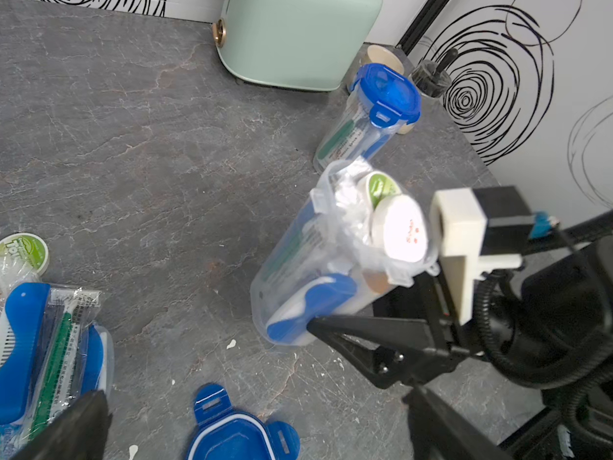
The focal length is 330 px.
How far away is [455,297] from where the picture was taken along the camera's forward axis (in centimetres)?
24.5

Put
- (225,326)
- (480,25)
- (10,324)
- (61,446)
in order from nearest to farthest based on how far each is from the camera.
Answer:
(61,446), (10,324), (225,326), (480,25)

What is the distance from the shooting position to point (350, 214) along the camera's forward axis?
19.8cm

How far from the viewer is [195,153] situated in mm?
418

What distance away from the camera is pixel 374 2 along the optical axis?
1.598ft

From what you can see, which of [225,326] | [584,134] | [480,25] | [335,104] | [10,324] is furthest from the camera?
[480,25]

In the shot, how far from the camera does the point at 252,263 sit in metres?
0.38

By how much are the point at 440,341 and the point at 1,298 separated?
13.35 inches

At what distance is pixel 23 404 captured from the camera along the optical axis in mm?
216

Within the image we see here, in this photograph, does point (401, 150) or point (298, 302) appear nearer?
point (298, 302)

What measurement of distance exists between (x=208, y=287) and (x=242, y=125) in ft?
0.81

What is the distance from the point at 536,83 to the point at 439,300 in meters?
0.66

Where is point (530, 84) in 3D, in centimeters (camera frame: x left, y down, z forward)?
(-43.6, -27.4, 72.0)

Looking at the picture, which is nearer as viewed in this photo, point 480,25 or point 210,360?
point 210,360

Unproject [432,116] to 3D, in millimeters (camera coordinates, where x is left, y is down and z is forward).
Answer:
(-264, -230, 752)

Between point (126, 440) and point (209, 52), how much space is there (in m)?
0.52

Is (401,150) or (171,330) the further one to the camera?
(401,150)

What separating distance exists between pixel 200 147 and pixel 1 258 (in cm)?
25.0

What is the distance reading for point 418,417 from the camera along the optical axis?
9.5 centimetres

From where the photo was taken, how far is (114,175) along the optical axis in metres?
0.35

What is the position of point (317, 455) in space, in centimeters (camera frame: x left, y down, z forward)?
(-0.8, 19.9, 32.6)

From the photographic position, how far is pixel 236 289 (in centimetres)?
35.8

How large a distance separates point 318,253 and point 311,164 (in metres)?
0.32
